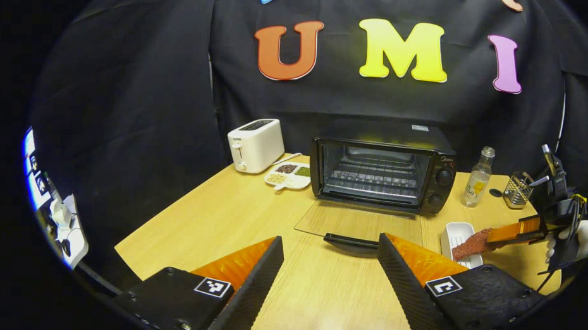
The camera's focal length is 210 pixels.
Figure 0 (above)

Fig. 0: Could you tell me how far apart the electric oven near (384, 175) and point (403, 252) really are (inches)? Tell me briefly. Just about 17.1 in.
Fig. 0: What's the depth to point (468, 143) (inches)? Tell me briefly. Around 21.4 in.
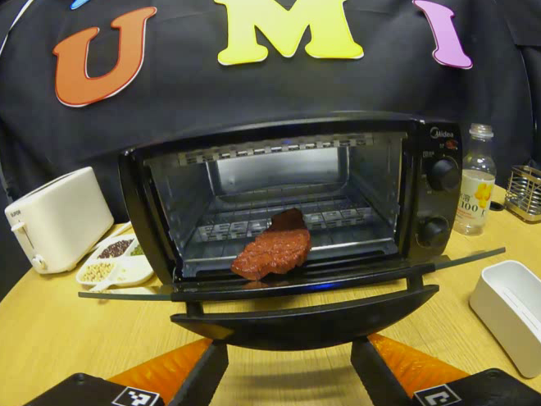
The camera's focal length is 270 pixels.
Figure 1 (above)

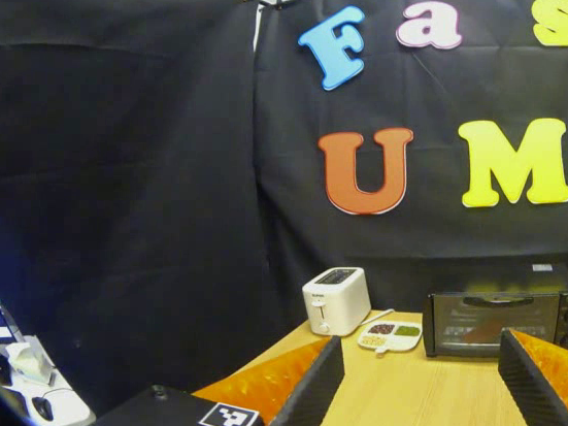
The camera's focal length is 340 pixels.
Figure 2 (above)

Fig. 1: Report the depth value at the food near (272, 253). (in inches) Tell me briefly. Roughly 9.1 in from the viewpoint.
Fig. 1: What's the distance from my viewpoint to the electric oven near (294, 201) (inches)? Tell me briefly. Estimated at 15.0 in.
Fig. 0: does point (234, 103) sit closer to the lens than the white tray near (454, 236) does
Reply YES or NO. NO
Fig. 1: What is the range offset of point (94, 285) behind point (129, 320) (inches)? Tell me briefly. 2.1 in.
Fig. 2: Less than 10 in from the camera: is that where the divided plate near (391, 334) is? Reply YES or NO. NO
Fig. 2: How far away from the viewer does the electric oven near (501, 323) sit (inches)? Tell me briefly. It's roughly 19.1 in from the lens.
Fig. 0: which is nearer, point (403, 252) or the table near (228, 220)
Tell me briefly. Point (403, 252) is closest.
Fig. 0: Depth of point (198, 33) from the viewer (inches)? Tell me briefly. 25.0 in from the camera.
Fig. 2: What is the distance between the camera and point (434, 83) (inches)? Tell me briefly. I'd estimate 33.1 in.
